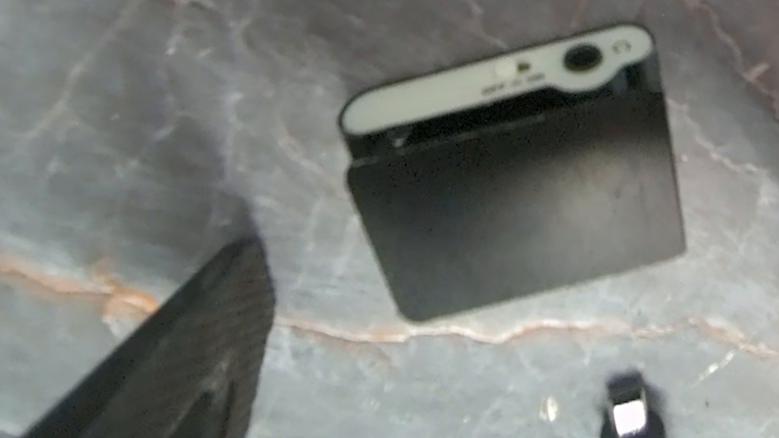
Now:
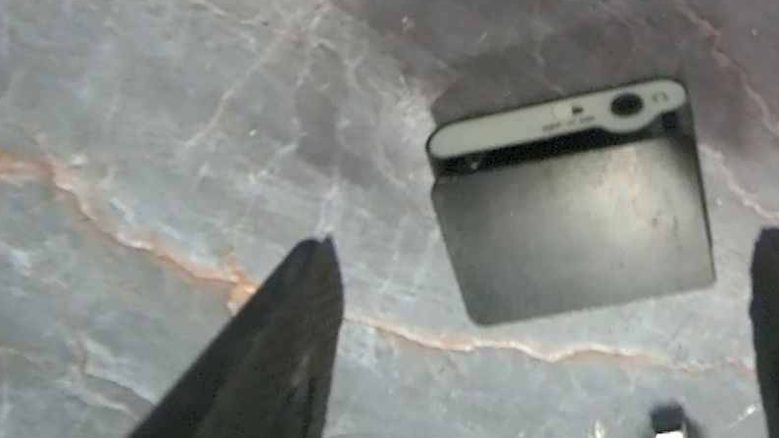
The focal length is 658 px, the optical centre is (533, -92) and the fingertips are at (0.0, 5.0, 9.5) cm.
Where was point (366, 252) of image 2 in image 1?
[274, 245]
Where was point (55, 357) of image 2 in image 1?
out of view
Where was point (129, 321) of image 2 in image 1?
out of view
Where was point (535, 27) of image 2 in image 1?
out of view
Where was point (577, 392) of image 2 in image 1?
[527, 370]
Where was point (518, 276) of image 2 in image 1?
[459, 262]
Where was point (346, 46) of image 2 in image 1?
[228, 3]
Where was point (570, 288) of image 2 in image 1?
[521, 270]
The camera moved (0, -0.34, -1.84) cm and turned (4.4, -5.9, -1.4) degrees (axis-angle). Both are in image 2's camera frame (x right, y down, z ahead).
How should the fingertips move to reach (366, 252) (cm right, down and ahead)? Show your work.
Same point in image 1: (274, 245)
Lens distortion: small, but non-square pixels can throw off triangulation
Depth: about 10.9 cm
Right of the camera: about -2.8 cm
Down from the camera: about 5.3 cm
Offset = (right, down, depth) - fingertips = (-2.8, 5.3, 10.9) - (0.0, 5.0, 9.5) = (-2.8, 0.3, 1.4) cm
Between the fingers? maybe
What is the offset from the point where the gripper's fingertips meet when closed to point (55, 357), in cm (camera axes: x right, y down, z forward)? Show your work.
Same point in image 1: out of view, so can't triangulate
Depth: about 11.5 cm
Right of the camera: about -8.4 cm
Down from the camera: about 7.4 cm
Offset = (right, down, depth) - fingertips = (-8.4, 7.4, 11.5) - (0.0, 5.0, 9.5) = (-8.4, 2.4, 2.0) cm
Between the fingers? no
